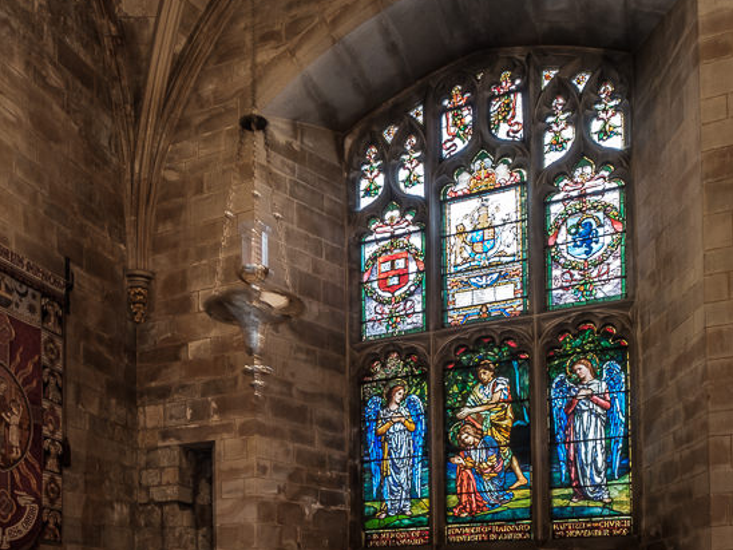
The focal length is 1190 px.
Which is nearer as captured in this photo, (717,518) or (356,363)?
(717,518)

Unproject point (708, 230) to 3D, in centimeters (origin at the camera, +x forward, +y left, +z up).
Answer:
(767, -207, 26)

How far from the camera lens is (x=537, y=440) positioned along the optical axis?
918 centimetres

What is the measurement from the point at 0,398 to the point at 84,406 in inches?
45.8

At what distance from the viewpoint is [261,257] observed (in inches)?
257

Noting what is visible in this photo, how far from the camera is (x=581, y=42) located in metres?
9.65

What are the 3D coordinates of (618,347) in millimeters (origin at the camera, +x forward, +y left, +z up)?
(9067, -1835, -543)

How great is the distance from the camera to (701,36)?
26.1 ft

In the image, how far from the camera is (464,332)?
380 inches

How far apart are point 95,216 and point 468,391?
10.7 ft

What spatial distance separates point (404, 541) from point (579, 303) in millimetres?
2313

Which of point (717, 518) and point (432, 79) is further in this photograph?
point (432, 79)

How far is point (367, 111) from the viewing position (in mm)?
10480

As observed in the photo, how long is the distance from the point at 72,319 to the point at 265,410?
5.30 feet

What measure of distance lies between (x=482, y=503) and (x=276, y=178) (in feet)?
9.95

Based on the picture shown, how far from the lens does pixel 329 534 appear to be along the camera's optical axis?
9.48 metres

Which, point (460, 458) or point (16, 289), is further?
point (460, 458)

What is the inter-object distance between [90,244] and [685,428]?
4480 millimetres

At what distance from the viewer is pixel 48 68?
8.74m

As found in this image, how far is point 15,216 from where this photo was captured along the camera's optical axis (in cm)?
805

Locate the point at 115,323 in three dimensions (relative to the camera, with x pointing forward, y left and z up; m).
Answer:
(9.30, 2.00, -0.38)
